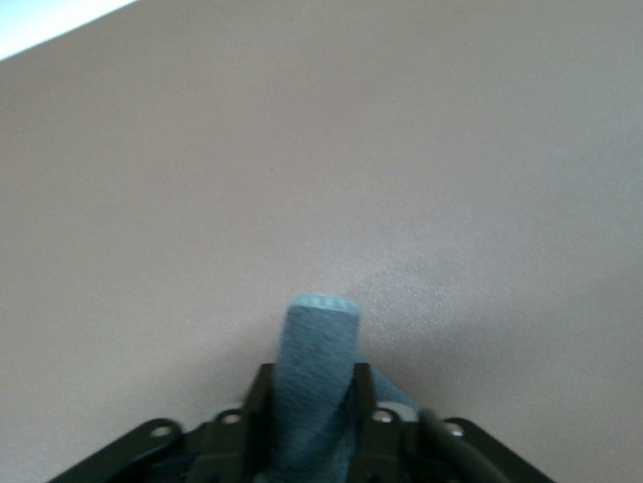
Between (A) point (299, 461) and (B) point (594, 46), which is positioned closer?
(A) point (299, 461)

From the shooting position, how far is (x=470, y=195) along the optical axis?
0.651 ft

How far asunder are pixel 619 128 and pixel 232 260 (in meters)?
0.216

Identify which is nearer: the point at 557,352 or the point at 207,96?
the point at 557,352

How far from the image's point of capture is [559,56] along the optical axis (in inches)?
8.63

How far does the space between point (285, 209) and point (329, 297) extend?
70 mm

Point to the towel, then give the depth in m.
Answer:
(318,333), 0.140 m

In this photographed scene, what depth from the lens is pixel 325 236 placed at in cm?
19.5

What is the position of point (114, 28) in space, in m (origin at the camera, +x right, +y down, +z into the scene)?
(-0.129, -0.131, 0.236)

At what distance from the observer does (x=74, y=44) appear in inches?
9.22

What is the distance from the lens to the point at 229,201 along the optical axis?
20.4cm

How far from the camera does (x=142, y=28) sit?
0.770 feet

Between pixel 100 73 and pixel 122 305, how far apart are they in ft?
0.460

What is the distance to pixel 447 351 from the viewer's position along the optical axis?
17.8 cm

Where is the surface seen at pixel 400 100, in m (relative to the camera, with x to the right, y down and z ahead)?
(0.042, -0.079, 0.216)

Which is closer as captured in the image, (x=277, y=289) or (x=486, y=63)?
(x=277, y=289)

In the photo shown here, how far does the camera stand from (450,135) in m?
0.209

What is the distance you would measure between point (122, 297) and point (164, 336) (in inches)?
1.19
